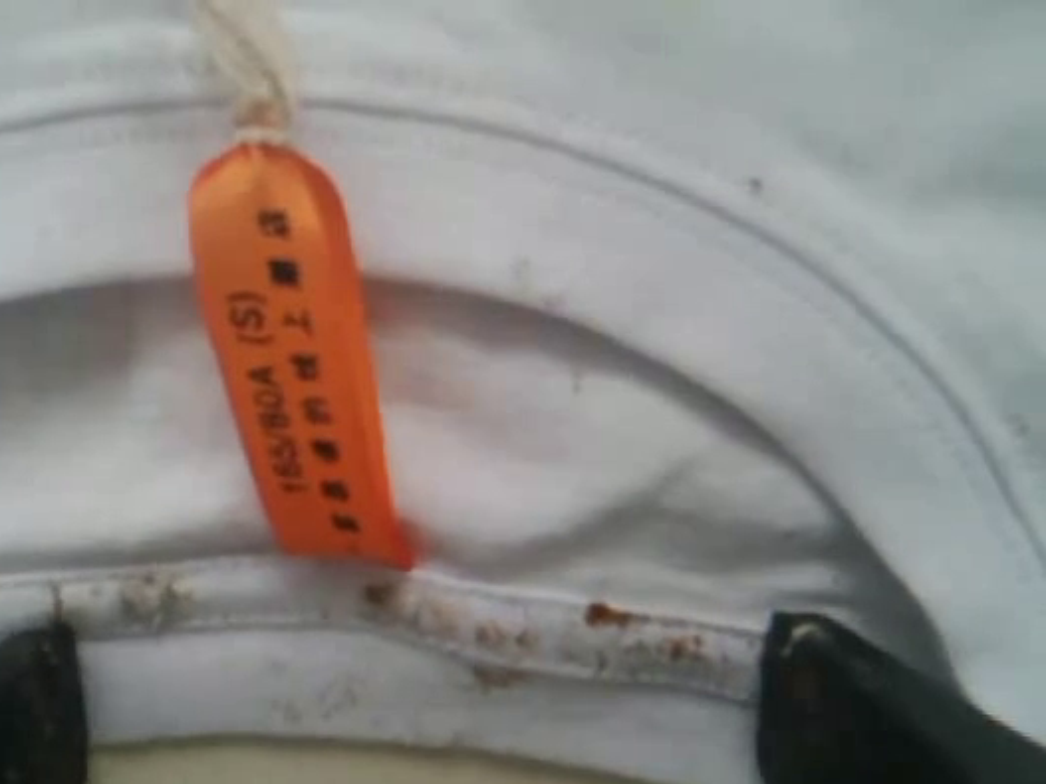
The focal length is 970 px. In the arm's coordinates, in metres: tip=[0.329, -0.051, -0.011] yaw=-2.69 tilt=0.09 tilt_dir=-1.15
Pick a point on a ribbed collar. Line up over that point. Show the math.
Ribbed collar: at (433, 685)
Spot straight below the gripper: (420, 682)
Offset right in the picture: about 0.001 m
Offset up in the picture: about 0.000 m
Picture right, in the arm's axes = (cos(yaw), sin(yaw)) = (cos(-2.69), sin(-2.69)) = (-0.900, -0.436)
Picture up, in the arm's axes = (-sin(yaw), cos(yaw)) = (0.436, -0.900)
Move = offset right * picture right + offset up * picture up = 0.001 * (-0.900, -0.436) + 0.000 * (0.436, -0.900) = (-0.001, 0.000) m
New position = tip + move = (0.329, -0.051) + (-0.001, 0.000) = (0.328, -0.051) m
Distance to move = sqrt((-0.001)^2 + 0.000^2) = 0.001 m
Lined up before the move (within 0.02 m)? 0.001 < 0.02, so yes
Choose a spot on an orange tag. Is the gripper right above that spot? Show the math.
Orange tag: at (294, 356)
Spot straight below the gripper: (420, 682)
Offset right in the picture: about -0.013 m
Offset up in the picture: about 0.044 m
Picture right, in the arm's axes = (cos(yaw), sin(yaw)) = (cos(-2.69), sin(-2.69)) = (-0.900, -0.436)
Picture up, in the arm's axes = (-sin(yaw), cos(yaw)) = (0.436, -0.900)
Move = offset right * picture right + offset up * picture up = -0.013 * (-0.900, -0.436) + 0.044 * (0.436, -0.900) = (0.031, -0.034) m
New position = tip + move = (0.329, -0.051) + (0.031, -0.034) = (0.360, -0.085) m
Distance to move = sqrt(0.031^2 + (-0.034)^2) = 0.046 m
Lined up (within 0.02 m)? 0.046 >= 0.02, so no
